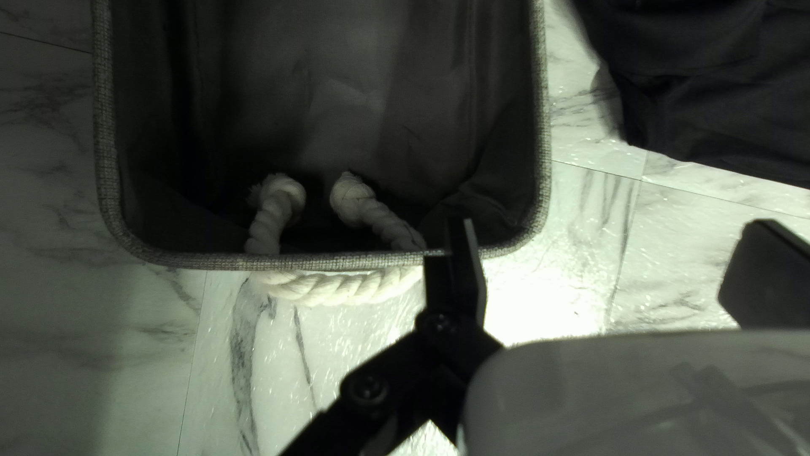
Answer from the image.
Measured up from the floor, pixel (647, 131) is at 2 cm.
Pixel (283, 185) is 4 cm above the floor.
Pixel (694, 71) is 3 cm above the floor.
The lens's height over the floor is 33 cm.
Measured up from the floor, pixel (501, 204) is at 10 cm.
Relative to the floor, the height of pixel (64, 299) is 0 cm.
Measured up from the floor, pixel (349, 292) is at 10 cm.
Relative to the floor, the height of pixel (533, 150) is 12 cm.
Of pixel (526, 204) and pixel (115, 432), pixel (526, 204) is higher.
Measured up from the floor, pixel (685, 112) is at 2 cm.
